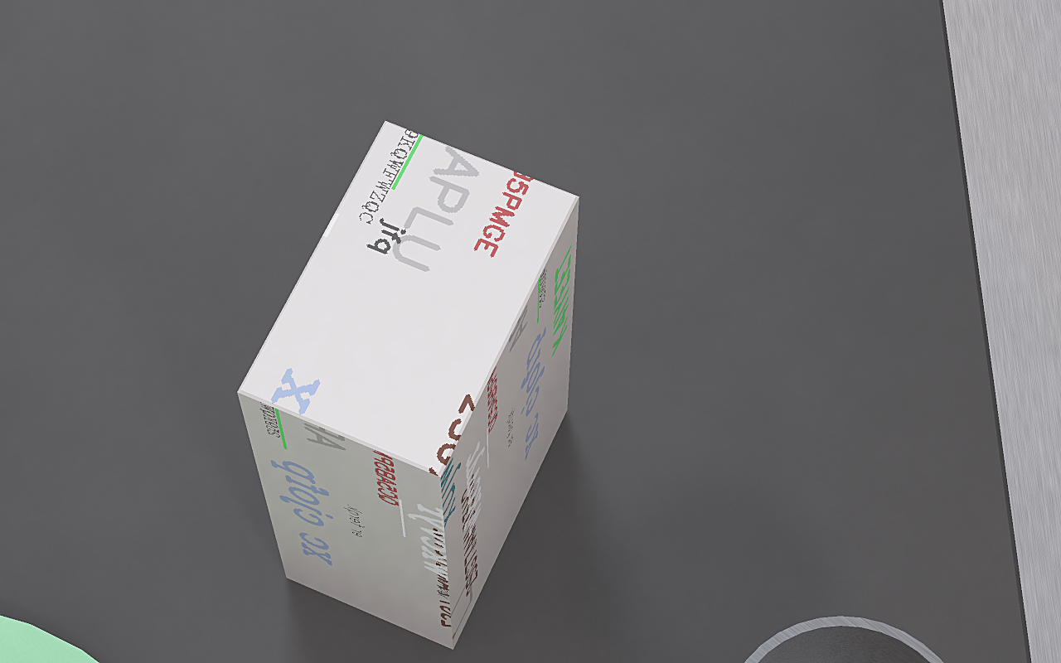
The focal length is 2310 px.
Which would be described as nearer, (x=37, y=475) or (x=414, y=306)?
(x=414, y=306)

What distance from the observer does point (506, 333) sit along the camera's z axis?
0.654 meters

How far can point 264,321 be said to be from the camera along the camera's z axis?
83.1cm

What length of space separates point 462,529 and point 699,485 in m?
0.129

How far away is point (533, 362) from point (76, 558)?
190 millimetres

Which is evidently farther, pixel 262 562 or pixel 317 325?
pixel 262 562

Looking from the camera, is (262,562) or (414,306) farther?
(262,562)

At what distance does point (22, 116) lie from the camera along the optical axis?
0.867 m

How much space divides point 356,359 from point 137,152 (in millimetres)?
243

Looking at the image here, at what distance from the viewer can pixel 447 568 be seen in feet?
2.310

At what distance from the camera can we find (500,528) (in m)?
0.774

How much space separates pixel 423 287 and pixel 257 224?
0.662 feet

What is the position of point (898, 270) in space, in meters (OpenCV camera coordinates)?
(0.134, -0.022, 0.842)

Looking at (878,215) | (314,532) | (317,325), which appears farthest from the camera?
(878,215)

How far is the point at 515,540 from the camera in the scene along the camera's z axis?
0.796 meters

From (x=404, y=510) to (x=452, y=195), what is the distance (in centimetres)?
9.3

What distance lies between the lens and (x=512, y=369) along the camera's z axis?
67.9 centimetres

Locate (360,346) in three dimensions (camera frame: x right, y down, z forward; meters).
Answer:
(-0.048, 0.004, 0.652)

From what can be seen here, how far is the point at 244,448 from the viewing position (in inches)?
31.89

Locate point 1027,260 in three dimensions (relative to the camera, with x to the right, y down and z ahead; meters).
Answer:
(0.338, -0.048, 1.572)

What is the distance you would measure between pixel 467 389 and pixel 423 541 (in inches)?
2.61

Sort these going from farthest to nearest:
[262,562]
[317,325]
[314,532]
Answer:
[262,562] > [314,532] > [317,325]

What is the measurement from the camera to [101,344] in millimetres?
827
